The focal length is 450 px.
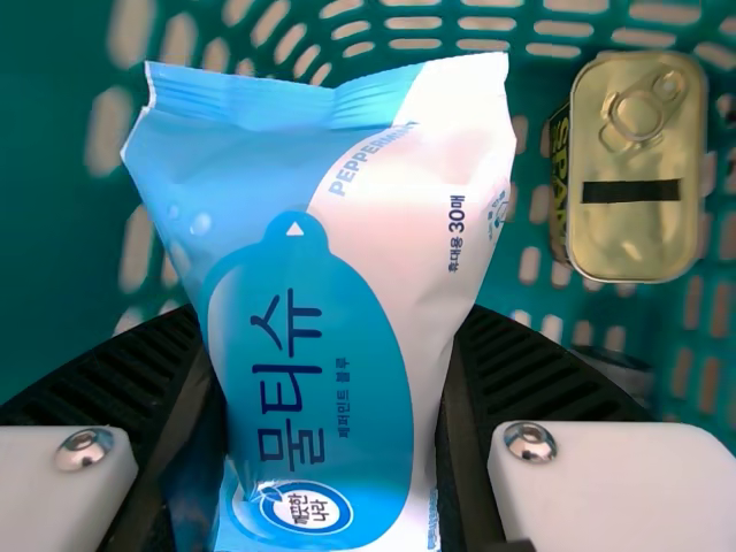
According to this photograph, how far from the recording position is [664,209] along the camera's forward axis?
19.6cm

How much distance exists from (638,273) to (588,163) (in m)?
0.054

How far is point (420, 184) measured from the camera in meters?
0.081

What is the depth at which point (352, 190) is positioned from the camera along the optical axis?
81 mm

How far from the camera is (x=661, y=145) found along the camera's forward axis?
195 millimetres

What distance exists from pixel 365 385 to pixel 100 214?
87 millimetres

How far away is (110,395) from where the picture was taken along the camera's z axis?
0.271 ft

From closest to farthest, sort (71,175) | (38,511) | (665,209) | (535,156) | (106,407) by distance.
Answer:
(38,511)
(106,407)
(71,175)
(665,209)
(535,156)

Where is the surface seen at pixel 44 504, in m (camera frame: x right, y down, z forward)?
(-0.041, 0.030, 0.056)

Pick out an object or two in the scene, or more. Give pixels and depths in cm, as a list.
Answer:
- gold pull-tab tin [641, 173]: 19.8 cm
- basket [63, 207]: 11.0 cm
- wet wipes pack [346, 265]: 8.2 cm

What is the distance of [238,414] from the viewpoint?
3.57 inches

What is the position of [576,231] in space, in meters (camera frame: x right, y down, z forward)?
(0.096, -0.017, 0.205)

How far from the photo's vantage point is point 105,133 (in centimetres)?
11.8

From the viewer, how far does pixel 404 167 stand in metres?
0.083

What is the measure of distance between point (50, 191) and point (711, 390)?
0.840ft

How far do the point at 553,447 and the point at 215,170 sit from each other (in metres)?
0.074

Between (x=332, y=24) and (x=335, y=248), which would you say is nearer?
(x=335, y=248)
